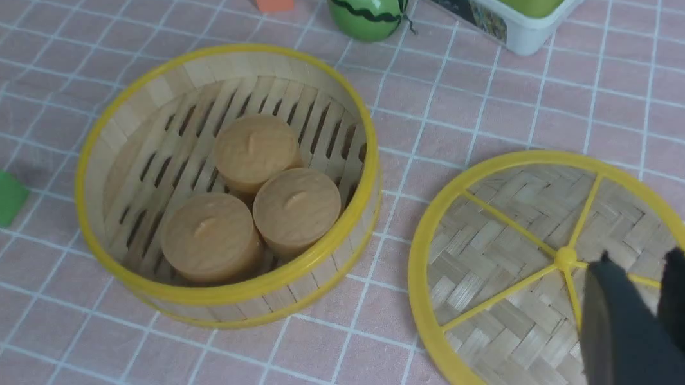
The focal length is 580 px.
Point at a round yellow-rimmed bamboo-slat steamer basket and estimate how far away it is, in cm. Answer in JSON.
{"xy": [147, 162], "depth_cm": 47.9}
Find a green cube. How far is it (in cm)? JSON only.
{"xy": [7, 191], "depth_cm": 49.8}
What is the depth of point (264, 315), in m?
0.428
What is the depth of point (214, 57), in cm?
50.7
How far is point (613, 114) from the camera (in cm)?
54.4
